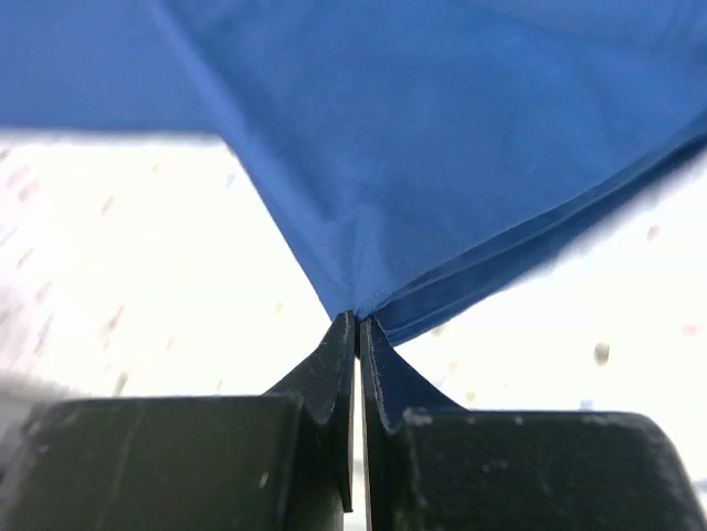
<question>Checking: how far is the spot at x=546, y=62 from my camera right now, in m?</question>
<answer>About 0.297 meters.</answer>
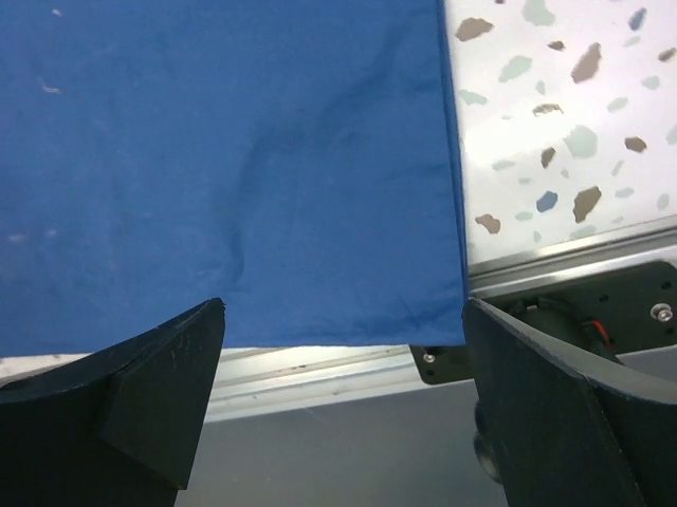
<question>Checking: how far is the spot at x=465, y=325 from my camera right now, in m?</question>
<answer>About 0.152 meters.</answer>
